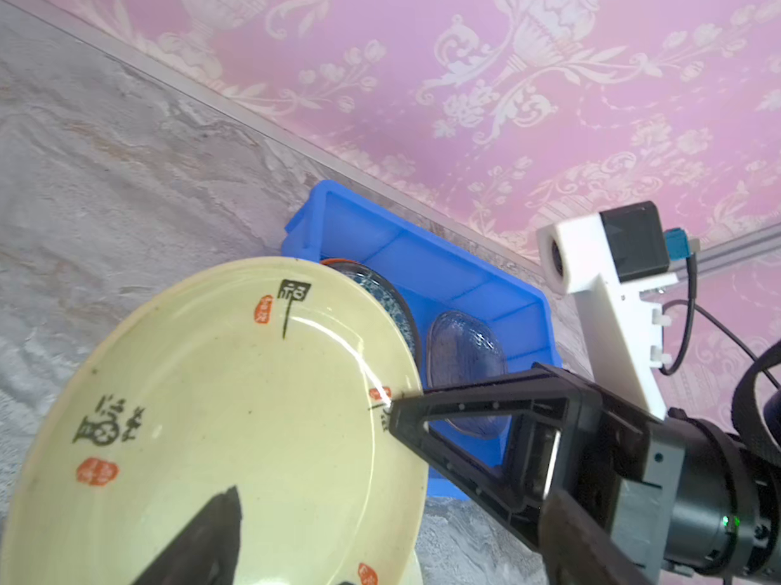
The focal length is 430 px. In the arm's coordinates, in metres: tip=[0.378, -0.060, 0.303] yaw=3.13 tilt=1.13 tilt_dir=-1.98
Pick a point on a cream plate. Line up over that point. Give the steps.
Cream plate: at (236, 385)
Spot straight below the gripper: (113, 527)
Offset right in the image: about -0.010 m (as if seen from straight overhead; perspective puts the point's pixel right of the landing spot)
Offset up in the image: about 0.042 m
Image right, in the arm's axes = (cos(yaw), sin(yaw)) = (cos(3.13), sin(3.13)) = (-1.000, 0.012)
Image up, in the arm's axes = (-sin(yaw), cos(yaw)) = (-0.012, -1.000)
Move = offset right * image right + offset up * image up = -0.010 * (-1.000, 0.012) + 0.042 * (-0.012, -1.000) = (0.009, -0.042) m
Target = tip + move = (0.378, -0.060) + (0.009, -0.042) = (0.387, -0.102) m
Distance to move = sqrt(0.009^2 + (-0.042)^2) = 0.043 m
Lined up before the move (within 0.02 m)? 0.043 >= 0.02, so no
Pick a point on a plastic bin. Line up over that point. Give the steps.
Plastic bin: at (439, 277)
Spot straight below the gripper: (113, 527)
Offset right in the image: about 0.275 m
Offset up in the image: about 0.250 m
Image right, in the arm's axes = (cos(yaw), sin(yaw)) = (cos(3.13), sin(3.13)) = (-1.000, 0.012)
Image up, in the arm's axes = (-sin(yaw), cos(yaw)) = (-0.012, -1.000)
Move = offset right * image right + offset up * image up = 0.275 * (-1.000, 0.012) + 0.250 * (-0.012, -1.000) = (-0.278, -0.247) m
Target = tip + move = (0.378, -0.060) + (-0.278, -0.247) = (0.100, -0.307) m
Distance to move = sqrt((-0.278)^2 + (-0.247)^2) = 0.372 m
Lined up before the move (within 0.02 m)? 0.372 >= 0.02, so no
